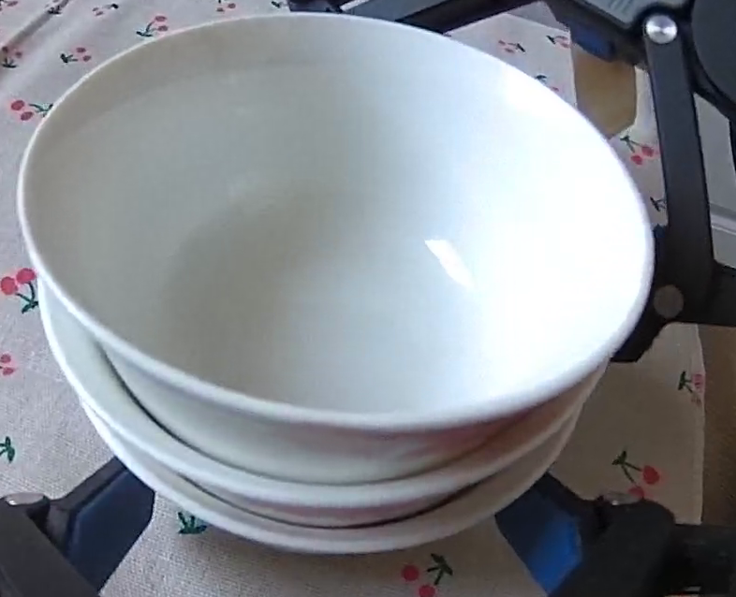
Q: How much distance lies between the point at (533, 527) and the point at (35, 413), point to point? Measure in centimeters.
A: 13 centimeters
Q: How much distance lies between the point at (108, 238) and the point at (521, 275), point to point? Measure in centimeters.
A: 8 centimeters
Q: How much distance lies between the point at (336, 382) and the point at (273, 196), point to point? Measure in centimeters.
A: 5 centimeters
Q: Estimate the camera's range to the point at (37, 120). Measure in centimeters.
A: 25 centimeters
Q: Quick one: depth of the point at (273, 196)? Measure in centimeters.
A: 15 centimeters
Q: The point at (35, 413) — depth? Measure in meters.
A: 0.17 meters
